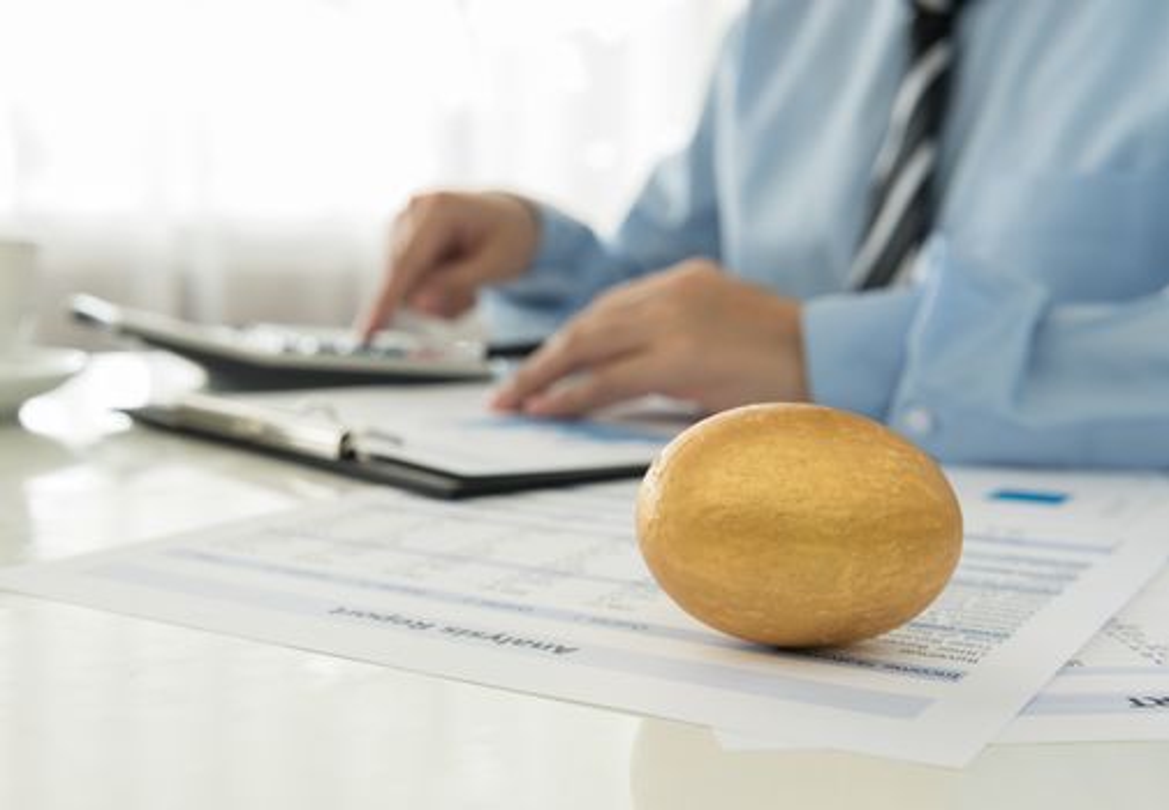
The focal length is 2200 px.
The black clipboard at (348, 450) lies at a distance from the spot at (1135, 410) of about thirty-five centimetres.
Along the depth axis, the spot at (1091, 105) lies beyond the spot at (1059, 389) by seventeen centimetres.
In camera coordinates, the black clipboard has a depth of ninety-one centimetres.
In terms of distance to the camera, between the spot at (1028, 116) and the spot at (1135, 410) the larger belongs to the spot at (1028, 116).
Between the spot at (1091, 105) and the spot at (1059, 389), the distance is twenty-four centimetres.
